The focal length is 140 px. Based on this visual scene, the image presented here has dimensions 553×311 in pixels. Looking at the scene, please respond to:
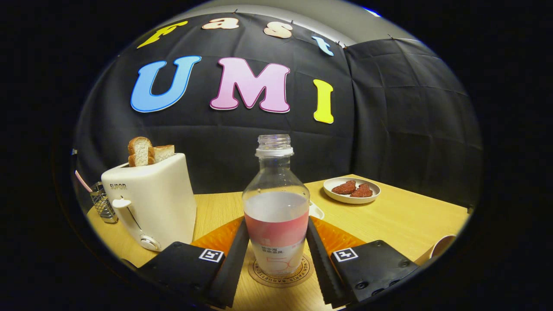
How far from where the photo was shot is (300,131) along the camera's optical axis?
66.5 centimetres

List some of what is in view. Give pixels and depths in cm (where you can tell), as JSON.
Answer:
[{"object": "orange mat", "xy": [220, 236], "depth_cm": 9.3}, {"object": "toaster", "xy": [151, 203]}, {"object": "round coaster", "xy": [282, 281]}, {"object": "uncapped bottle", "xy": [276, 203], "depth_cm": 10.1}, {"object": "bench", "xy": [402, 220]}, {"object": "cup", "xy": [440, 248]}]

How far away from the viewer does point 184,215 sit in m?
0.181

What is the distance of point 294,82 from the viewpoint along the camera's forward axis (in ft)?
2.007

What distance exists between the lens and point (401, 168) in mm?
726

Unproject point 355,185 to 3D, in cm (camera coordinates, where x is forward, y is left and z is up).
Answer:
(46.3, -27.5, -10.3)

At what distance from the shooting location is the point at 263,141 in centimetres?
10.9

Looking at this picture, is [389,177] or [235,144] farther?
[389,177]

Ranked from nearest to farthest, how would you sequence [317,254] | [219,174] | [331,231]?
[317,254] < [331,231] < [219,174]

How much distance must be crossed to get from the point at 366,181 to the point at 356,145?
596mm

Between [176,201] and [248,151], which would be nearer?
[176,201]

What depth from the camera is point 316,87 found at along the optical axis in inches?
27.15

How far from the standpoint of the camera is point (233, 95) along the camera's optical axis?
47.8 cm

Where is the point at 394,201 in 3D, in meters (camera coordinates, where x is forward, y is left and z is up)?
(0.338, -0.377, -0.154)

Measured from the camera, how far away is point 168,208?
0.420 ft

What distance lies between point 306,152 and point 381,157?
2.024 feet

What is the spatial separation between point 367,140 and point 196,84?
1100 millimetres

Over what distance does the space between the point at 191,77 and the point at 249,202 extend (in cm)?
58.7
